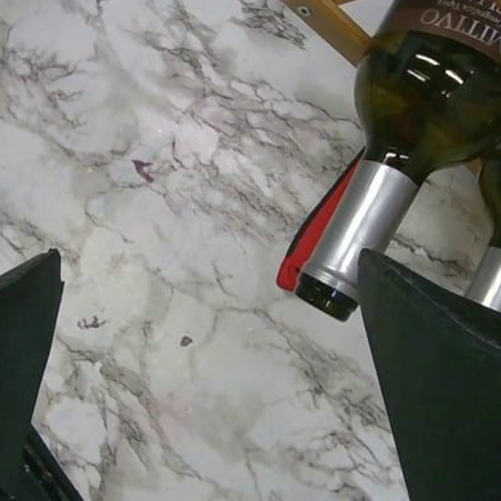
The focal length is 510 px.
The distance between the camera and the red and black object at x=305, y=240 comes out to 0.37 m.
